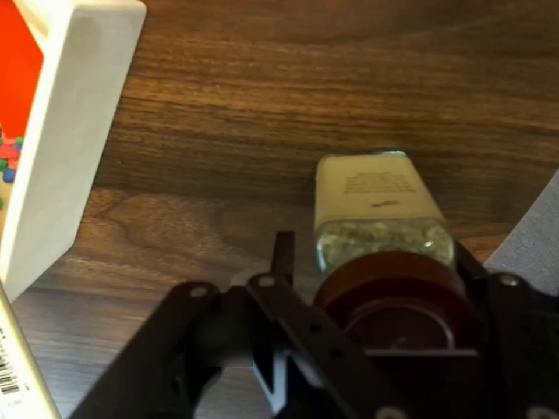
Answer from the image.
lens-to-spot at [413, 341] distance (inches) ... 4.4
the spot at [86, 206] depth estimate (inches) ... 8.8
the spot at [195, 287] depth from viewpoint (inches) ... 4.6
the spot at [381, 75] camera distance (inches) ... 7.2
